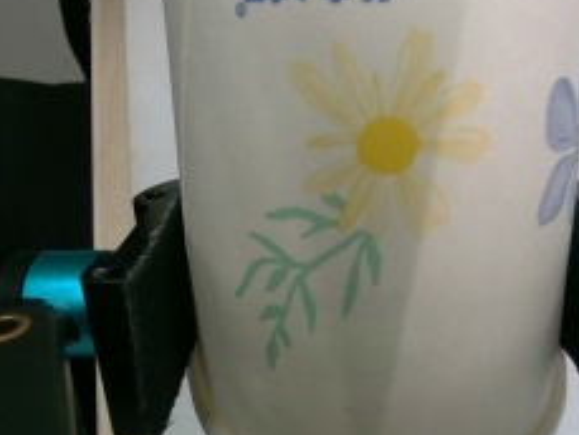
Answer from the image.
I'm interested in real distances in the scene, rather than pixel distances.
If I drew a straight line from pixel x=163, y=34 to pixel x=443, y=140, how long would it be? A rough figure will do. Tell me briefly. -> approx 0.20 m
Please report the distance between the lens and the cup at x=377, y=256. A rough figure will do. Tell me briefly. -> 0.07 m.
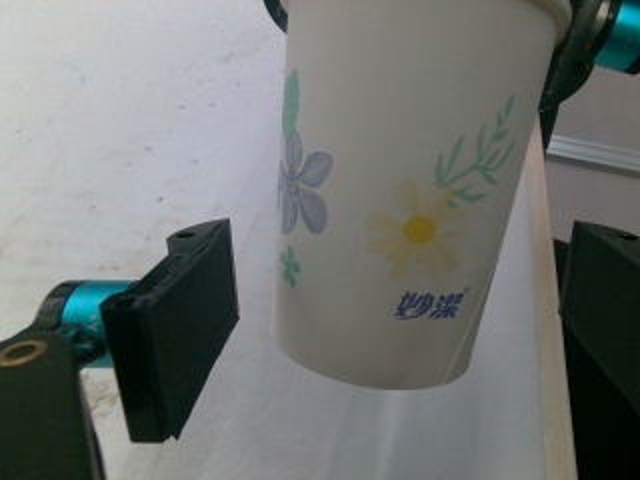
If I drew a straight line from the paper cup at x=397, y=189 to pixel x=217, y=345, how long would it be? A rough figure will do. Tell me briefly. -> approx 0.05 m
Please report the distance between the lens and the paper cup at x=397, y=189. A rough figure will do. Tell me briefly. -> 0.08 m.
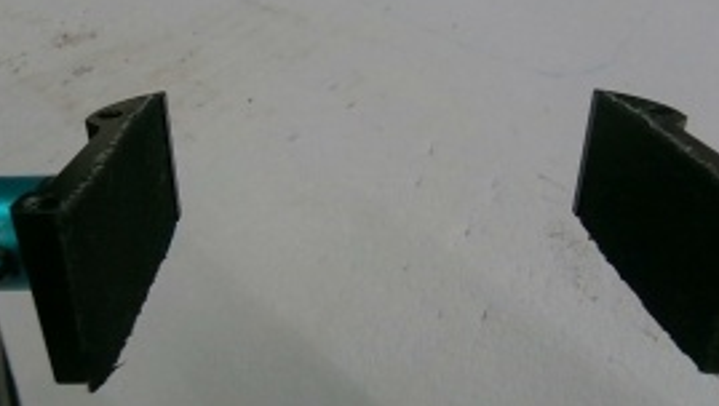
If I drew a straight line from pixel x=38, y=401 to the stained white mat at x=407, y=68, how long would it be? A rough figure will do. Tell me briefly. -> approx 0.20 m
Please report the distance between the lens and pixel x=38, y=401. A rough figure will do. Tell me briefly. -> 0.16 m.
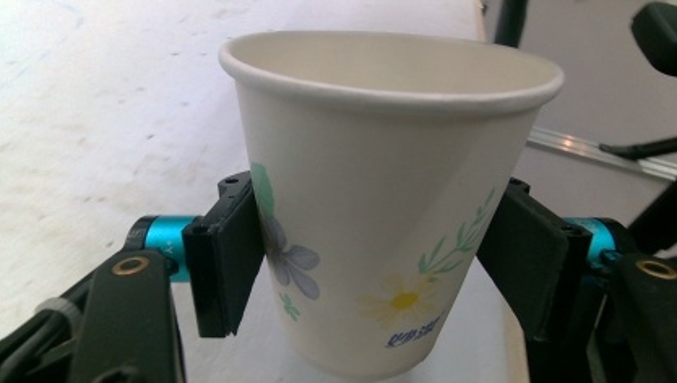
If I drew a straight line from the paper cup at x=383, y=198 to pixel x=630, y=203, how long would it be? A rough figure will do. Tell me briefly. -> approx 1.21 m
Please report the distance between the lens and the paper cup at x=383, y=198. A rough figure will do. Tell me briefly. -> 0.06 m.
